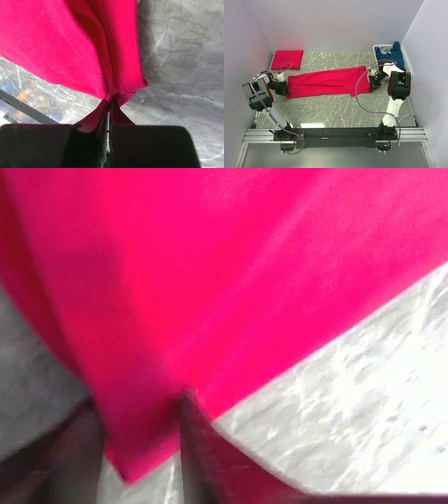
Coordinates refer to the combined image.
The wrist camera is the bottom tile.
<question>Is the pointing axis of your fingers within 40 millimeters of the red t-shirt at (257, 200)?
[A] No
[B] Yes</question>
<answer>A</answer>
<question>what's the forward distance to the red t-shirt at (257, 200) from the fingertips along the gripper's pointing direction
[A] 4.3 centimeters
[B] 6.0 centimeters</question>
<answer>A</answer>
